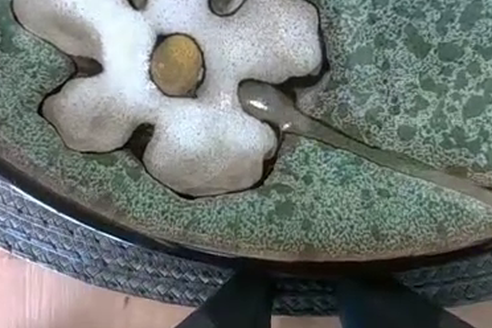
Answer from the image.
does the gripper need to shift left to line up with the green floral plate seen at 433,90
no
